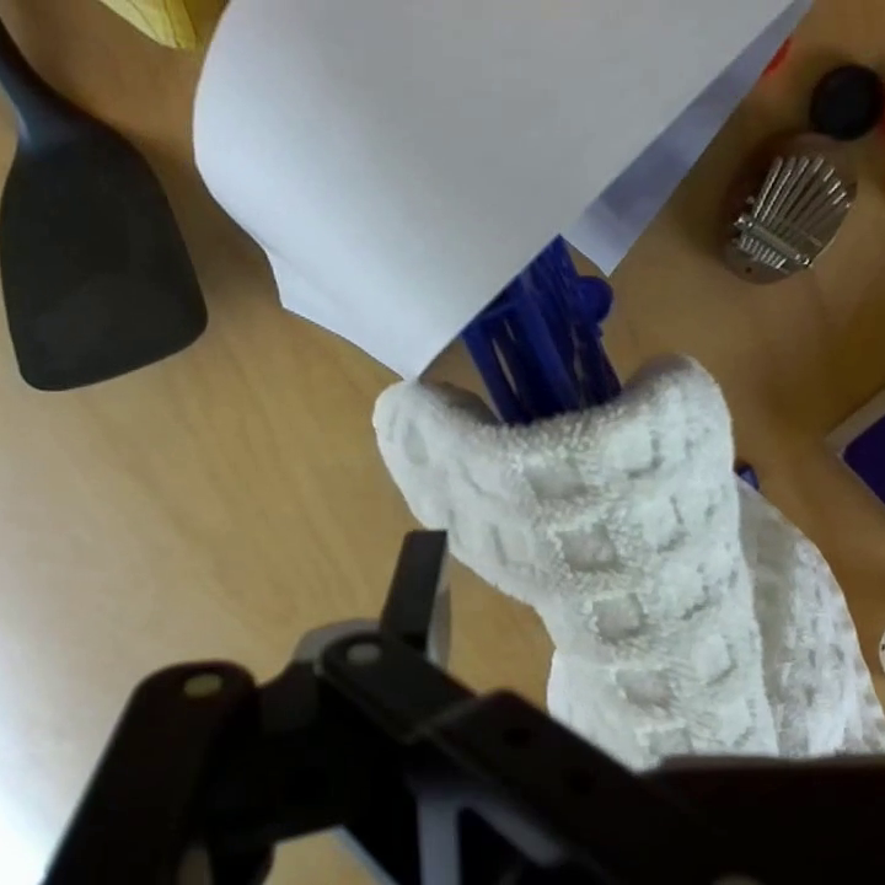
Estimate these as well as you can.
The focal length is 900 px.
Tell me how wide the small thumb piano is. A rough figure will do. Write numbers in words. four centimetres
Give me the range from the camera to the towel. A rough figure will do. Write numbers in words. twenty centimetres
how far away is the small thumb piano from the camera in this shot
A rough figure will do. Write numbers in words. thirty-nine centimetres
